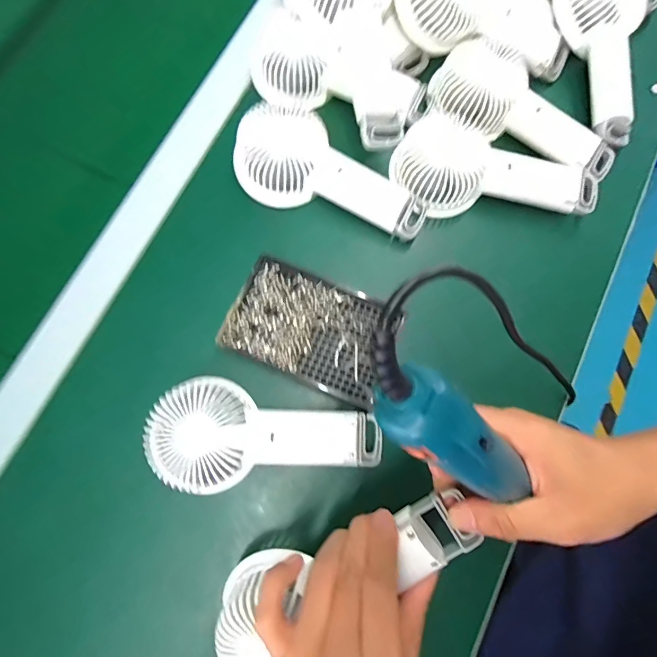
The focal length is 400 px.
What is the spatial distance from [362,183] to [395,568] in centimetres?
30.0

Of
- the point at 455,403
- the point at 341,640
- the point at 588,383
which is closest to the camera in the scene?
the point at 455,403

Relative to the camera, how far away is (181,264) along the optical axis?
45.4cm

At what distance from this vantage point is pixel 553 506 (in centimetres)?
22.7

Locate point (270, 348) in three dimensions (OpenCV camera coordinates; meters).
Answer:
(-0.049, 0.017, 0.338)

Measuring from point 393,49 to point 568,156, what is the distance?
7.68 inches

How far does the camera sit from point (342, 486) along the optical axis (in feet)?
1.09

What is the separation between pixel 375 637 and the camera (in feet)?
0.66

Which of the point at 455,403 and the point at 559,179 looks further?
the point at 559,179

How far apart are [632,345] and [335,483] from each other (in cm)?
115.4

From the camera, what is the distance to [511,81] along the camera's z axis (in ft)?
1.23

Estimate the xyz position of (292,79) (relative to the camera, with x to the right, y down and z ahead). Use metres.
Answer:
(-0.035, -0.237, 0.384)

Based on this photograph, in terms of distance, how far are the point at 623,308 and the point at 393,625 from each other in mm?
1259

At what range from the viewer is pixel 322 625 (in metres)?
0.22

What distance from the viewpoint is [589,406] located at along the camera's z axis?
1145 millimetres

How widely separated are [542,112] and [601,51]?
8.6cm

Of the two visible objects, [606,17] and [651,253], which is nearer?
[606,17]

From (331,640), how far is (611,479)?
17.7 centimetres

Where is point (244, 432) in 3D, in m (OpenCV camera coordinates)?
(-0.064, 0.079, 0.303)

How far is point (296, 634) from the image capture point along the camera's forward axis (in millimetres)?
218

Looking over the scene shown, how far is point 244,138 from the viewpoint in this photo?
0.35 meters

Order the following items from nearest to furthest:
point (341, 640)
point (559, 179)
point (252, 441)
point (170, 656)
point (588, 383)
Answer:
1. point (341, 640)
2. point (252, 441)
3. point (559, 179)
4. point (170, 656)
5. point (588, 383)
